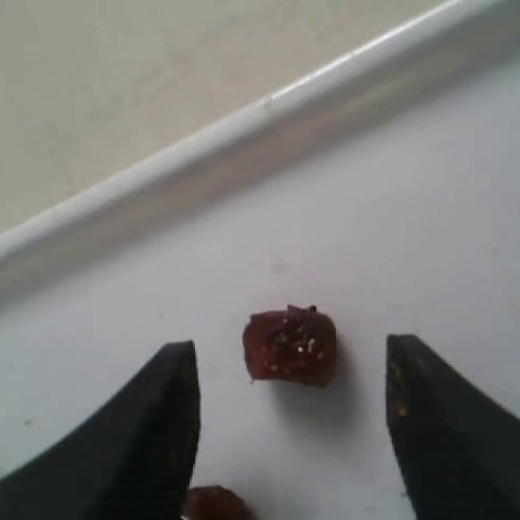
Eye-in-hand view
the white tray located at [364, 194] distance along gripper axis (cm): 4
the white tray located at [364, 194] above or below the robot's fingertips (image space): above
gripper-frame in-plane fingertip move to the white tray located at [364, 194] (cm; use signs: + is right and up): [2, 3]
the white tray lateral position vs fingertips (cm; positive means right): 2
